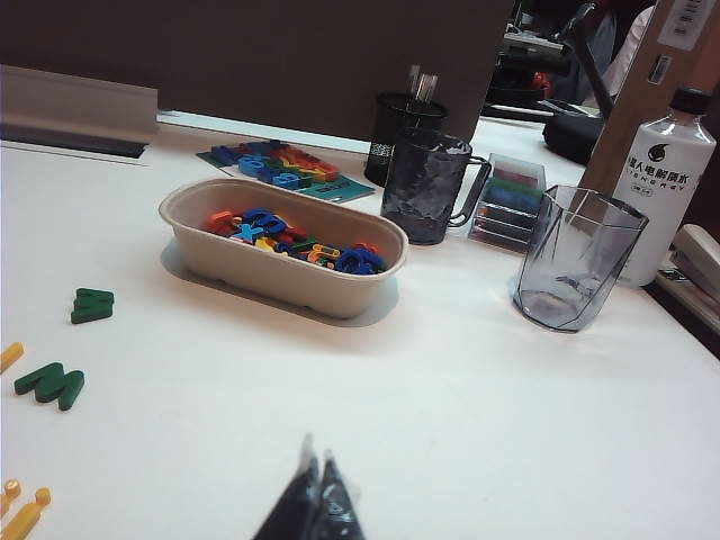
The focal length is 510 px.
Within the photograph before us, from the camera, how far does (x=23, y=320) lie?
1.046 ft

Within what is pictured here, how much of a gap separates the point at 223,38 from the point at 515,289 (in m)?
0.463

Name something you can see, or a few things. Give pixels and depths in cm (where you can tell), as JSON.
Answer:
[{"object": "clear glass", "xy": [576, 259]}, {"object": "bottle", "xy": [664, 180], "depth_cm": 46.8}, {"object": "dark mug", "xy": [428, 187], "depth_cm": 48.8}]

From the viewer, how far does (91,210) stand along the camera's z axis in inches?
17.67

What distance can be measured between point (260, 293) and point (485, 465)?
0.197 meters

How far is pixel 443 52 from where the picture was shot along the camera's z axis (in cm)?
66.6

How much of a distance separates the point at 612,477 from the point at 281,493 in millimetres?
193

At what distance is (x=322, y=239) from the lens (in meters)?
0.449

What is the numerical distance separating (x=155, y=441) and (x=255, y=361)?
8.0 centimetres

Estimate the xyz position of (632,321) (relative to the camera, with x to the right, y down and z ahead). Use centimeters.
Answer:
(24.2, 4.8, 46.7)

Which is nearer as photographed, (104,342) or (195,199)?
(104,342)

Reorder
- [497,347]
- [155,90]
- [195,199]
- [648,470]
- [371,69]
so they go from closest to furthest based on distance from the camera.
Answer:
[648,470] → [497,347] → [195,199] → [155,90] → [371,69]

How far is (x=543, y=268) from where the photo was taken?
417 mm

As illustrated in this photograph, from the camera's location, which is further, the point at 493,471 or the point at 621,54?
the point at 621,54

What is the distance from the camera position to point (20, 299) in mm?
335

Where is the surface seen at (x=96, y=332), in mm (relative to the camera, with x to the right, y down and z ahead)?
(-169, 40, 322)

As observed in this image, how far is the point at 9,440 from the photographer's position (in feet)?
0.809

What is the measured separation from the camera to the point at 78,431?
0.259 metres
